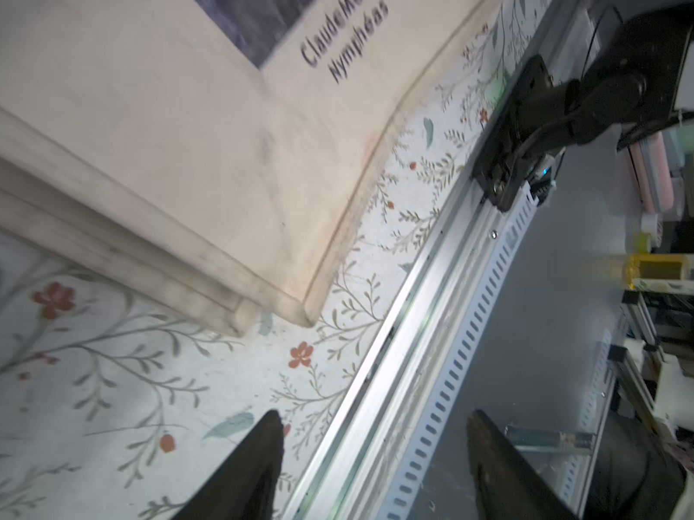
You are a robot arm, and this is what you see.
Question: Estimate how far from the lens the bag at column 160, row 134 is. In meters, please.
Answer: 0.130

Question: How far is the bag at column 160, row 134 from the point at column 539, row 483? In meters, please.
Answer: 0.169

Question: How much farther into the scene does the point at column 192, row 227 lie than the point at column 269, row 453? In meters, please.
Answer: 0.052

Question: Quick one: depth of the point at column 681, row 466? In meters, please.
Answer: 0.527

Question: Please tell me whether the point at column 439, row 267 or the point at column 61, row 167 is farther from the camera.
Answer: point at column 439, row 267

